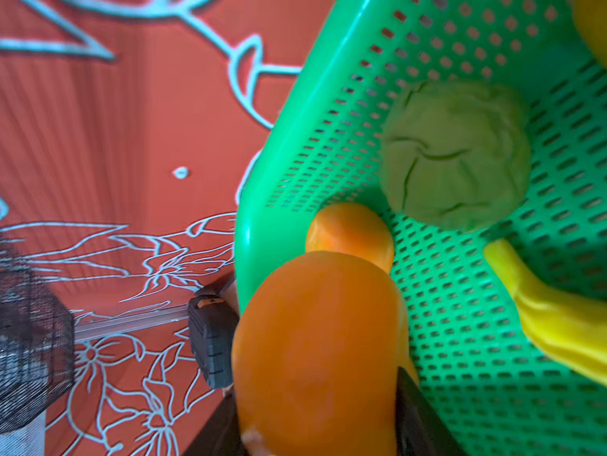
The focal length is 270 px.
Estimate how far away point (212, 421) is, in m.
0.069
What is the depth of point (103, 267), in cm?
43.1
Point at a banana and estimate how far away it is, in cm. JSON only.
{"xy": [589, 330], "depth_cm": 10.2}
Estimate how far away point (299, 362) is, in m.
0.072
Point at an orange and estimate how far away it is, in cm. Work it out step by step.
Pixel: (347, 229)
Opposite edges: (312, 222), (393, 243)
Apparent size = √((393 - 312)² + (243 - 222)²) = 84 px
Actual size ≈ 6.6 cm
Distance = focal length × actual size / apparent size = 270 × 6.6 / 84 = 21.2 cm
